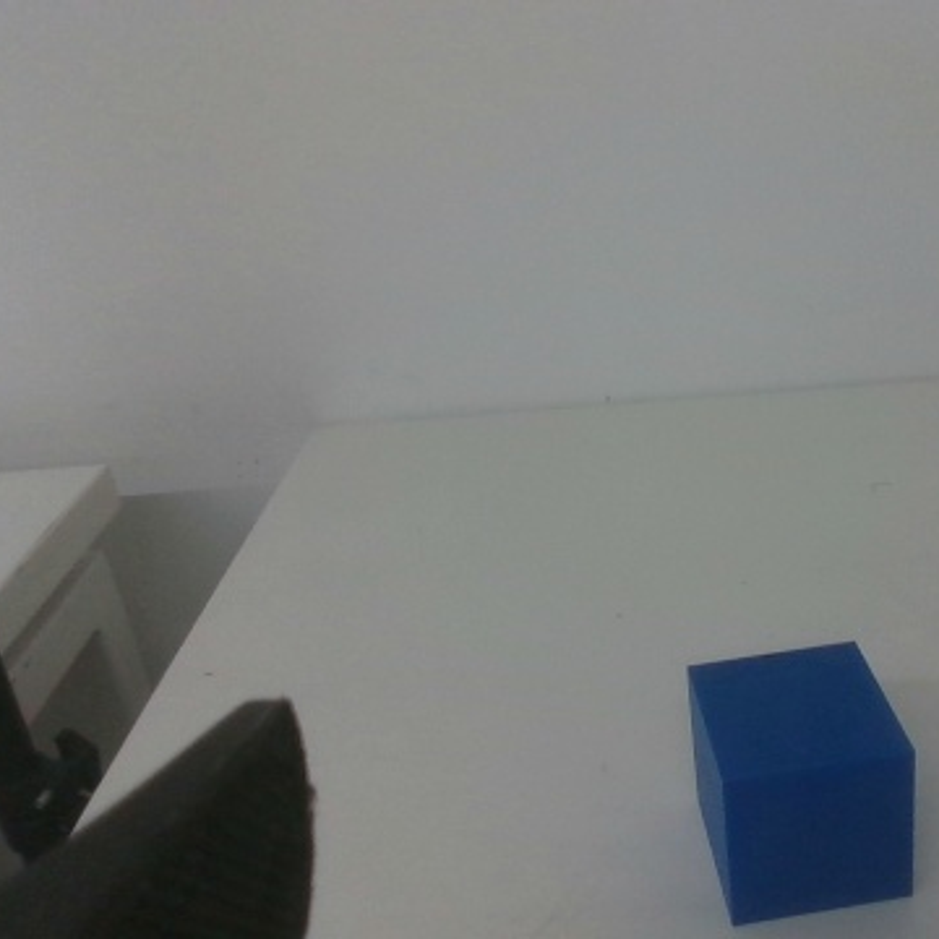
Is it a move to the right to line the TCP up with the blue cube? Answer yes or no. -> Yes.
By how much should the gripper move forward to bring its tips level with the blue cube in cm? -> 14.6 cm.
